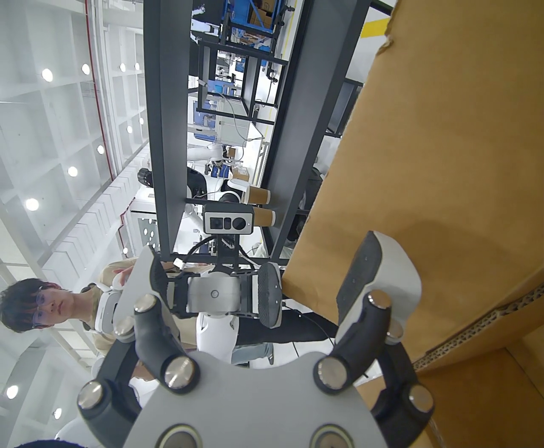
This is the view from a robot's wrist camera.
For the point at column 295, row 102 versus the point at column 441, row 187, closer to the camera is the point at column 441, row 187.
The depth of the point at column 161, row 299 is 8.3 cm.
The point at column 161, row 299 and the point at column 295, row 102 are 62.0 cm apart.
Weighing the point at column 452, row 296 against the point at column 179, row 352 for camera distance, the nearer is the point at column 179, row 352.
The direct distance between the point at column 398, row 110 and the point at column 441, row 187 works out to 4.6 cm.
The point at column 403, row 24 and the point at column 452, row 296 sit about 14.8 cm from each other.
